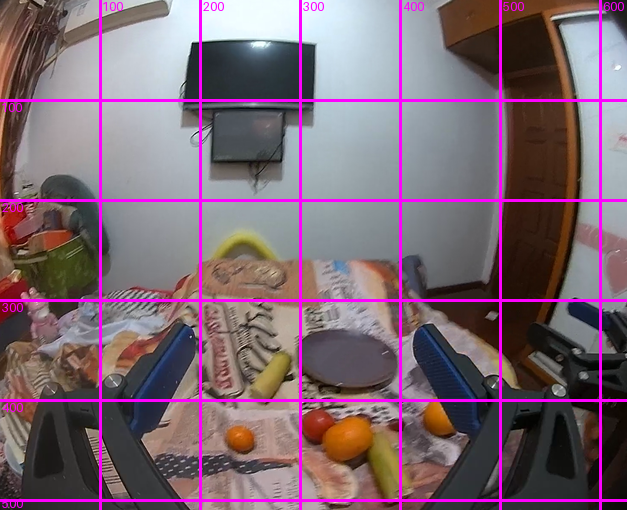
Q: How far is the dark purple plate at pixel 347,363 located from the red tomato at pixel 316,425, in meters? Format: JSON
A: {"answer_m": 0.18}
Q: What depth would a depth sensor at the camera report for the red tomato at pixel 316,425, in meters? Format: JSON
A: {"answer_m": 0.29}
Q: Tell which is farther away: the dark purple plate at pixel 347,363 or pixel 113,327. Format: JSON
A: {"answer": "pixel 113,327"}
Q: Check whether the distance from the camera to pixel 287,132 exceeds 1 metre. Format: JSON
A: {"answer": true}
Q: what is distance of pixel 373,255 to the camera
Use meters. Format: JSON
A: {"answer_m": 1.74}
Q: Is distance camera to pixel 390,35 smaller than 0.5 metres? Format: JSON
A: {"answer": false}
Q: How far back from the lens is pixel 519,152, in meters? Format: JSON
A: {"answer_m": 1.54}
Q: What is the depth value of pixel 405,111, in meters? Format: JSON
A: {"answer_m": 1.48}
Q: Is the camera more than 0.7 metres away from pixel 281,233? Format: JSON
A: {"answer": true}
